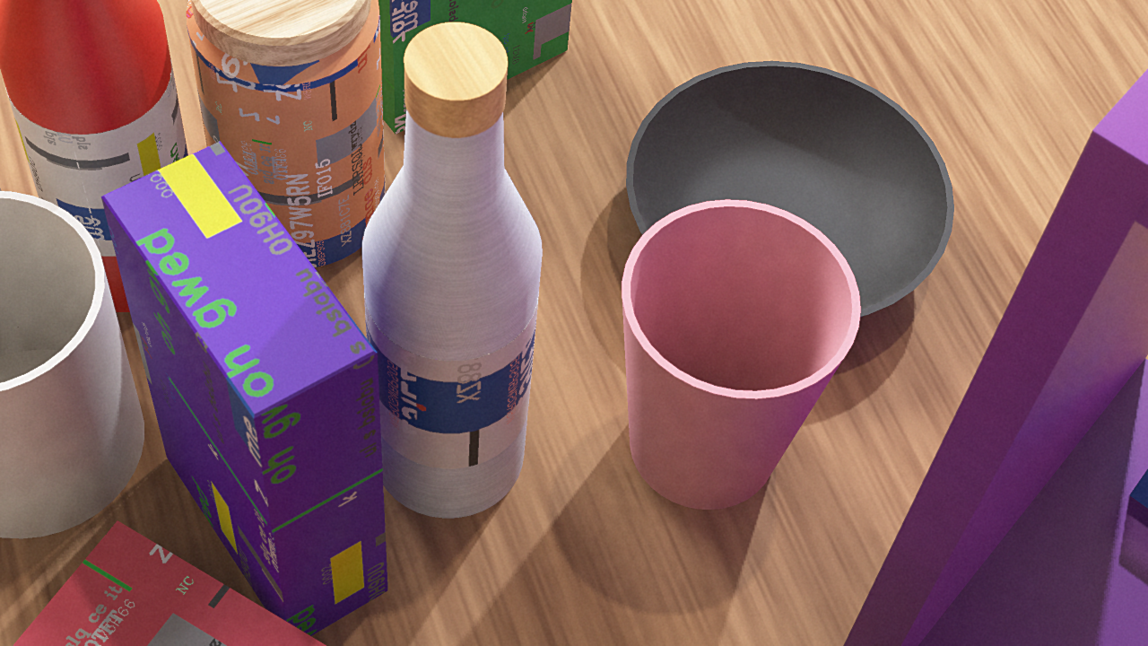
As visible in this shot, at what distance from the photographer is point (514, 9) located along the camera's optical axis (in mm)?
781

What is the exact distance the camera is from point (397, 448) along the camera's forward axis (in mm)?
660

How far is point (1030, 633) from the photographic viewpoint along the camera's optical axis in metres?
0.665

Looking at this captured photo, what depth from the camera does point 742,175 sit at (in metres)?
0.792

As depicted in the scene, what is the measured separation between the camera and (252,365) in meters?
0.528

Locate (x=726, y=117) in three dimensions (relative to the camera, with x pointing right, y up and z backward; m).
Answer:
(0.068, 0.092, -0.796)

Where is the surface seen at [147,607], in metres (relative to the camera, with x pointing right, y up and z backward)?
(-0.152, -0.101, -0.635)

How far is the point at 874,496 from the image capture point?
2.336 feet

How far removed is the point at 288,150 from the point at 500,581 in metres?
0.184

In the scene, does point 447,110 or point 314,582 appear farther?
point 314,582

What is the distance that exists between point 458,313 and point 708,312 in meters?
0.151

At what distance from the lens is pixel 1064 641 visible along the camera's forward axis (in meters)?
0.664

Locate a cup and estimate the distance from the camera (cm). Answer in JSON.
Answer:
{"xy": [730, 331], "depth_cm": 70.5}

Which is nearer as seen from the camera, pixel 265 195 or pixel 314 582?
pixel 314 582

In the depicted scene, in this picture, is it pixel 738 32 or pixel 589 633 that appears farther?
pixel 738 32

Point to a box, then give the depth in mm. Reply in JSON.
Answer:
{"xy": [256, 386], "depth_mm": 525}

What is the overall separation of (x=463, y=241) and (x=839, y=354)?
145 mm

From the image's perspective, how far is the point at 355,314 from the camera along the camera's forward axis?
74.3cm

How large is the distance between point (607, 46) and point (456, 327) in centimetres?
29.0
